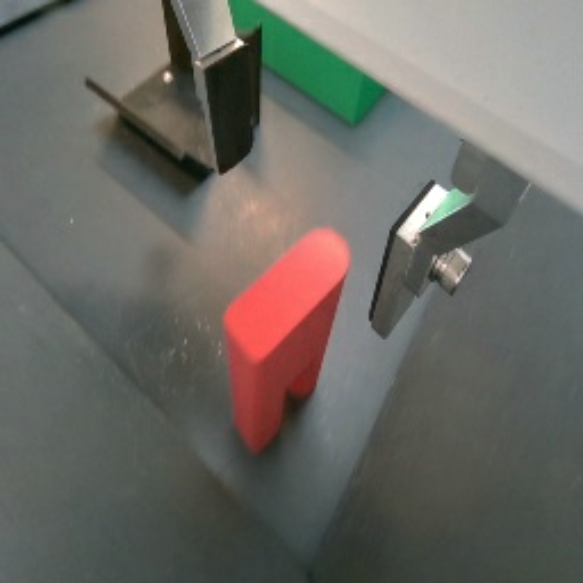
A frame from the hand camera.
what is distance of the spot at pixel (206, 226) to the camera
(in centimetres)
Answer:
30.1
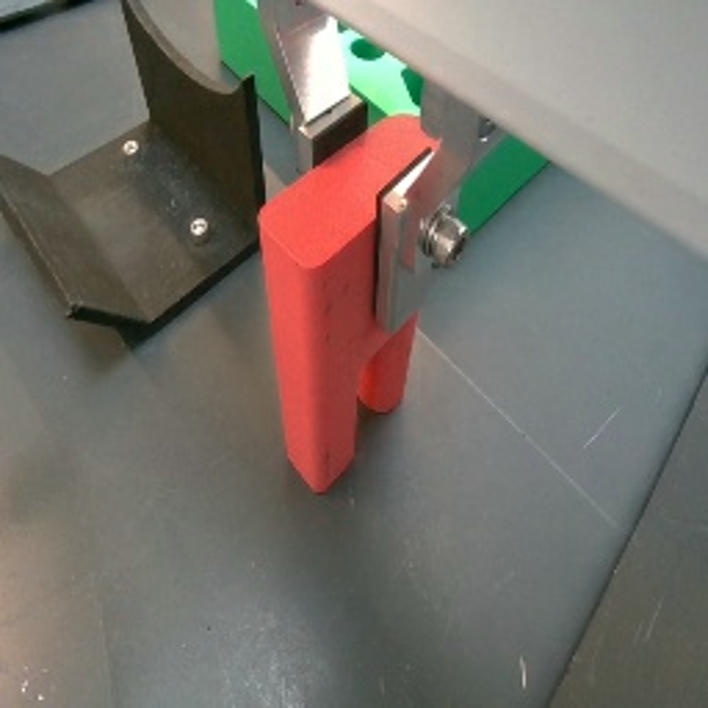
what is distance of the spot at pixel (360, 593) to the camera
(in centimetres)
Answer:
16.9
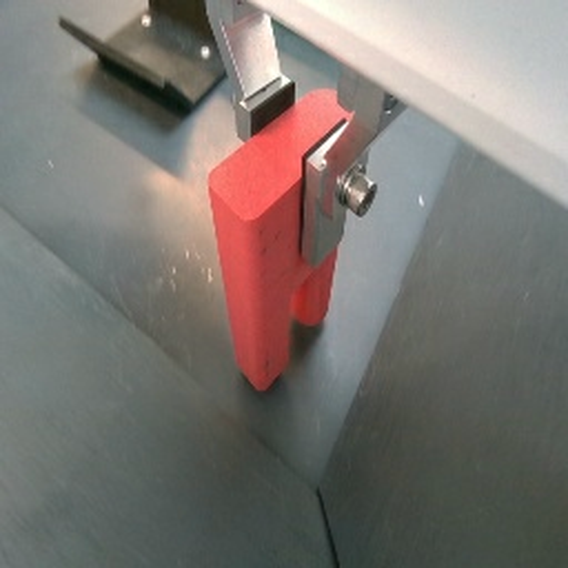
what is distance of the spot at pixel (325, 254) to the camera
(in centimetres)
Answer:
14.7
